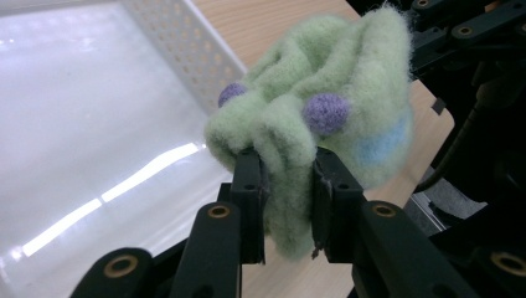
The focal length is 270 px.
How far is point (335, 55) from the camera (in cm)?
9.6
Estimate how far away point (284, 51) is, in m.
0.11
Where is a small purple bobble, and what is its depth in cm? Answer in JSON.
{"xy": [325, 109], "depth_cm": 8.5}
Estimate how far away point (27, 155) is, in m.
0.20
